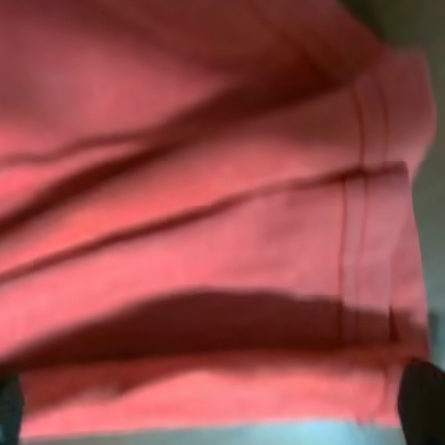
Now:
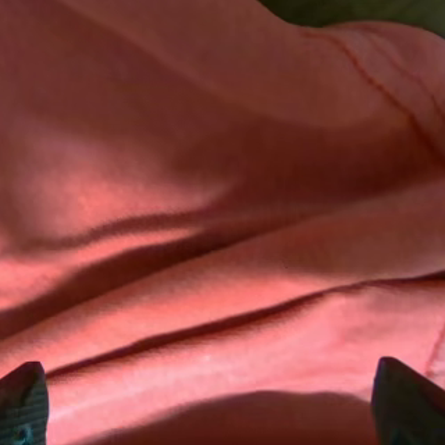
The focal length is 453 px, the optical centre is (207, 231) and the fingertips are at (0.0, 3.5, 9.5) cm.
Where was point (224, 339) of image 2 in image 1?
[173, 234]
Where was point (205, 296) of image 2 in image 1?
[155, 195]
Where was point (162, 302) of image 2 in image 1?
[121, 200]
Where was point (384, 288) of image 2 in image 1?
[292, 188]
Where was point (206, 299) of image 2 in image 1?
[156, 198]
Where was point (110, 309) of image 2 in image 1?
[80, 206]
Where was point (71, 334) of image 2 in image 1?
[48, 228]
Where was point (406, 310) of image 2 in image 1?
[309, 204]
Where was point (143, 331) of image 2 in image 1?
[106, 226]
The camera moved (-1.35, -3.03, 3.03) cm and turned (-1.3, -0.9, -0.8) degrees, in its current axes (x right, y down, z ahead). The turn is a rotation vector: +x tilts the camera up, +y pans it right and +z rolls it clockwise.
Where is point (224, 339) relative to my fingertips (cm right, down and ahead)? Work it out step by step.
Same point in image 1: (173, 234)
Lens distortion: small
Without the rotation = (173, 234) rotated by (1.3, 0.9, 0.8) degrees = (180, 223)
Disparity in y = 223 − 339 = -116 px
Pixels from centre = 223 − 231 = -8 px
Depth = (focal length × move down − pixels from centre × move ahead) ÷ disparity = (453 × (-3.03) − (-8) × 3.03) ÷ (-116) = (-1372.59 − (-24.24)) ÷ (-116) = -1348.35 ÷ (-116) = 11.6 cm
Right of the camera = (x − centre x) × depth ÷ focal length = (224 − 207) × 11.6 ÷ 453 = 0.4 cm
Down from the camera = (y − centre y) × depth ÷ focal length = (339 − 231) × 11.6 ÷ 453 = 2.8 cm
Offset = (right, down, depth) − fingertips = (0.4, 2.8, 11.6) − (0.0, 3.5, 9.5) = (0.4, -0.7, 2.1) cm
Is that point where the fingertips would close? no
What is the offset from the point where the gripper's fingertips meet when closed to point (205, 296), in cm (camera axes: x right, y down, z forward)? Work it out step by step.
Same point in image 1: (155, 195)
Lens distortion: small
Without the rotation = (155, 195) rotated by (1.3, 0.9, 0.8) degrees = (163, 184)
Disparity in y = 184 − 296 = -112 px
Pixels from centre = 184 − 231 = -47 px
Depth = (focal length × move down − pixels from centre × move ahead) ÷ disparity = (453 × (-3.03) − (-47) × 3.03) ÷ (-112) = (-1372.59 − (-142.41)) ÷ (-112) = -1230.18 ÷ (-112) = 11.0 cm
Right of the camera = (x − centre x) × depth ÷ focal length = (205 − 207) × 11.0 ÷ 453 = 0.0 cm
Down from the camera = (y − centre y) × depth ÷ focal length = (296 − 231) × 11.0 ÷ 453 = 1.6 cm
Offset = (right, down, depth) − fingertips = (0.0, 1.6, 11.0) − (0.0, 3.5, 9.5) = (0.0, -1.9, 1.5) cm
Is that point where the fingertips would close? no
